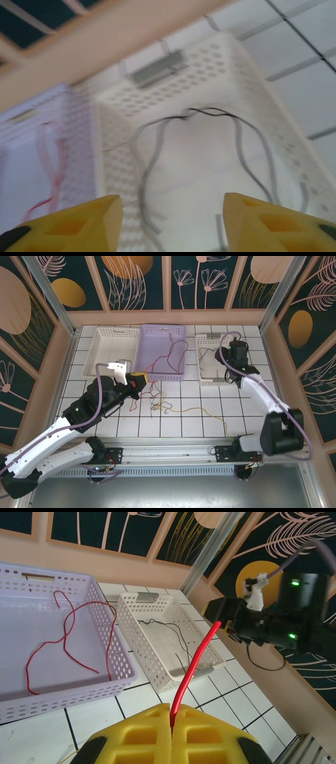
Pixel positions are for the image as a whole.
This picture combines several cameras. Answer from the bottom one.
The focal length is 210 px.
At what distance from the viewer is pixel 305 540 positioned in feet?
2.059

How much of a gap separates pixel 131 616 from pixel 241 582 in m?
0.483

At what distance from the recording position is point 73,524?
0.534 m

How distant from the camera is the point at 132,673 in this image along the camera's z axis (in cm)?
40.5

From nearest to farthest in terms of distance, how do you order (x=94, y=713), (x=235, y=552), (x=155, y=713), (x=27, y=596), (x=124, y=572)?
(x=155, y=713), (x=94, y=713), (x=27, y=596), (x=124, y=572), (x=235, y=552)

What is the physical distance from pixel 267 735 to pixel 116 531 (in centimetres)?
72.4

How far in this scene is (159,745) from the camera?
6.0 cm

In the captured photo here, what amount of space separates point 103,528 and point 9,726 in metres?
0.523

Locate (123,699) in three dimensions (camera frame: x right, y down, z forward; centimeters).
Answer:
(-9.2, 13.0, 44.4)

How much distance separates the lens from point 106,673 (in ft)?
1.524

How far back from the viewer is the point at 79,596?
57.4 cm

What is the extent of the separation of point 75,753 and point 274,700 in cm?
67.0

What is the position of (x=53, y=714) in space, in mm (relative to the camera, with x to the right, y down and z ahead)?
(-199, 132, 361)

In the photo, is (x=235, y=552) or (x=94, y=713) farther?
(x=235, y=552)

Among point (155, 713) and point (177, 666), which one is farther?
point (177, 666)

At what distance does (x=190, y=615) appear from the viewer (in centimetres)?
83.4

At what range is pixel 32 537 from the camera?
508 millimetres

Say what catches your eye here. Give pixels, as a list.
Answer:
- red cable [189, 669]
